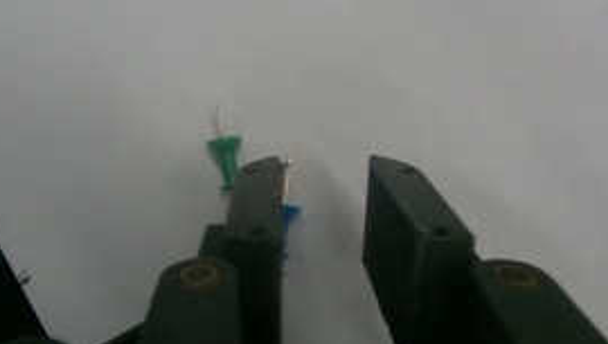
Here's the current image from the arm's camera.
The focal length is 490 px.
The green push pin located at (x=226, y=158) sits thirteen centimetres from the camera.
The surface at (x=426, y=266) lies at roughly seven centimetres from the camera.
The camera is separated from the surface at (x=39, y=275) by thirteen centimetres.
